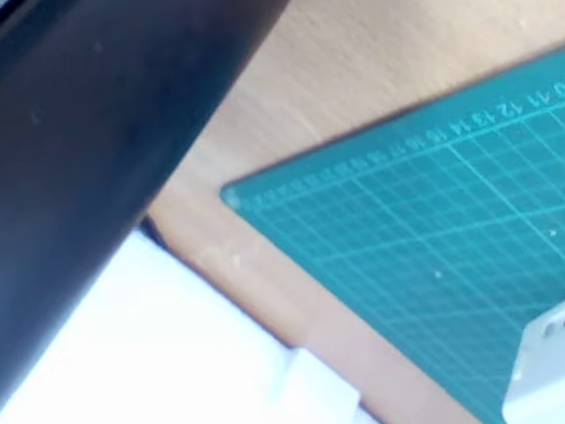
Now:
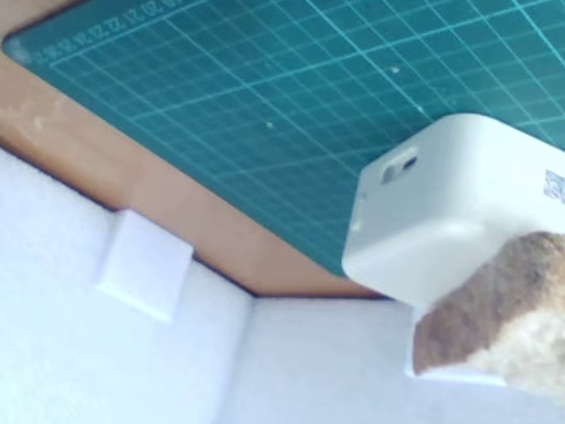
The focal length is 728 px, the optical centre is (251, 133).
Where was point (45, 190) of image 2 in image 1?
[233, 321]
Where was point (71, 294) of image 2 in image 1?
[248, 422]
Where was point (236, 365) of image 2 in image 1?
out of view
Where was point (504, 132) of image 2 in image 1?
out of view
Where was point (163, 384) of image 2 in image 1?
out of view
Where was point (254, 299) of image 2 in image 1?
out of view
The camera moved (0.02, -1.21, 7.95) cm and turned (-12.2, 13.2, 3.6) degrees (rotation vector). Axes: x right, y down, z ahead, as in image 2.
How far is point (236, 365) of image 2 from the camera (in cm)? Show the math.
Match in image 1: out of view, so can't triangulate
Estimated depth ~ 68.1 cm
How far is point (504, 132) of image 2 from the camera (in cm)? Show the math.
Match in image 1: out of view, so can't triangulate
Estimated depth ~ 33.5 cm
